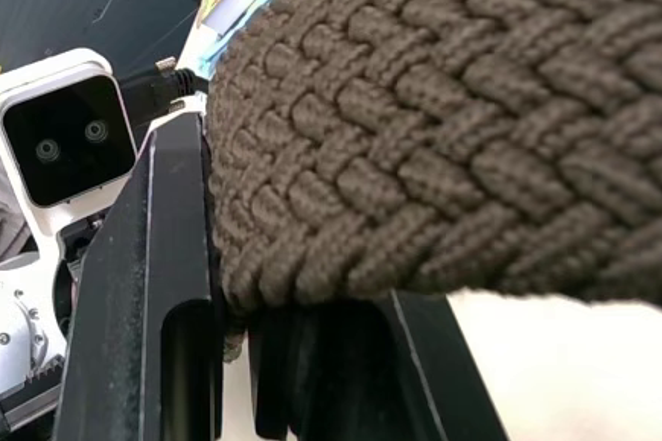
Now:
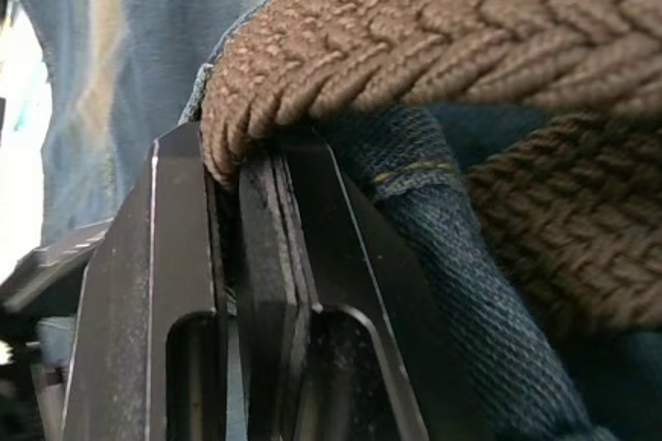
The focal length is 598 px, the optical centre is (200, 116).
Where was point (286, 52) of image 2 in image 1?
moved
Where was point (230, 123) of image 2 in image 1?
moved
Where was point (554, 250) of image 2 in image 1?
out of view
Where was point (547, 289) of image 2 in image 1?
out of view
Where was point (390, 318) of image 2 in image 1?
on the gripper
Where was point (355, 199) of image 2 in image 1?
on the gripper
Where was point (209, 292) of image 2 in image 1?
on the gripper
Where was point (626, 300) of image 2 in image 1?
out of view
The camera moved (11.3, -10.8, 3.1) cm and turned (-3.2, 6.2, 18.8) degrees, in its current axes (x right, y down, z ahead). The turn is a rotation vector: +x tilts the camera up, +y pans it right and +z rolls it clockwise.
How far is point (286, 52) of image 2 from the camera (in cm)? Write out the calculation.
Same point in image 1: it moved, so can't triangulate
Depth ≈ 7.1 cm
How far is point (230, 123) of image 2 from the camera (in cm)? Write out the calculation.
Same point in image 1: it moved, so can't triangulate
Depth ≈ 7.3 cm
